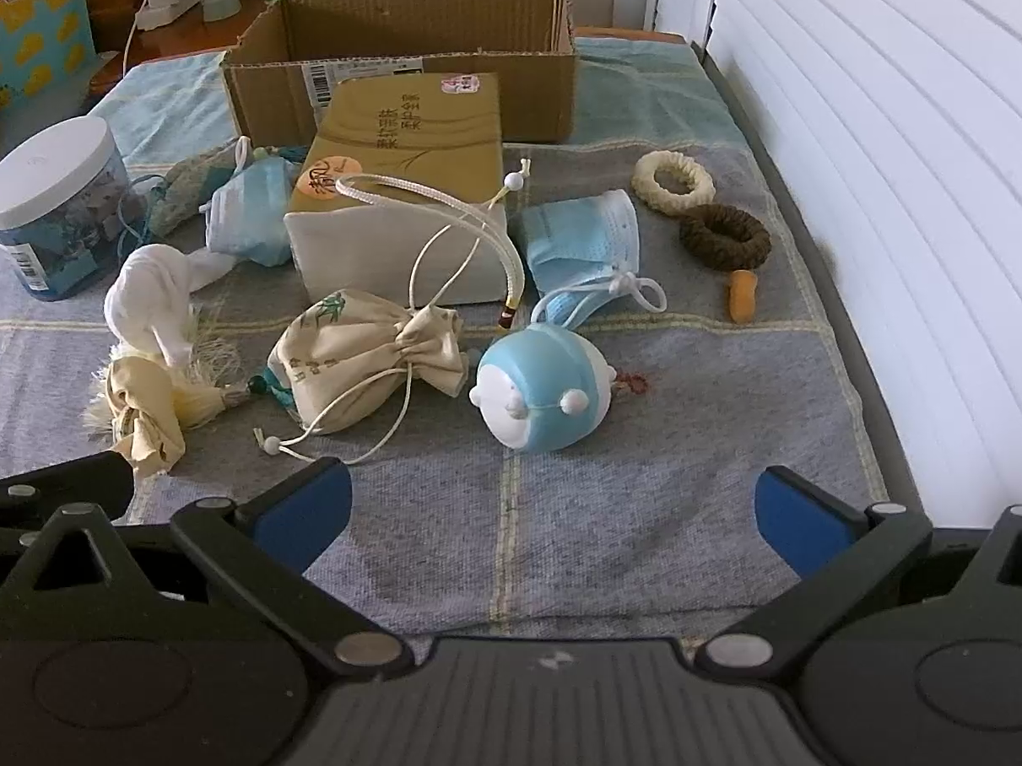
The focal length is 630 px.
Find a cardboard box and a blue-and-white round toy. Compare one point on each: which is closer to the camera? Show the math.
Cardboard box: pixel (312, 42), depth ~ 44.3 cm
Blue-and-white round toy: pixel (542, 389), depth ~ 21.1 cm
Compare the depths: 21.1 < 44.3
Closer to the camera: blue-and-white round toy
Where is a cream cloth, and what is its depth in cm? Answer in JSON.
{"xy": [354, 335], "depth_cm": 23.6}
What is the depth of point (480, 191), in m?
0.256
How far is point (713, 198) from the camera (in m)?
0.345
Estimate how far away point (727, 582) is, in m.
0.202
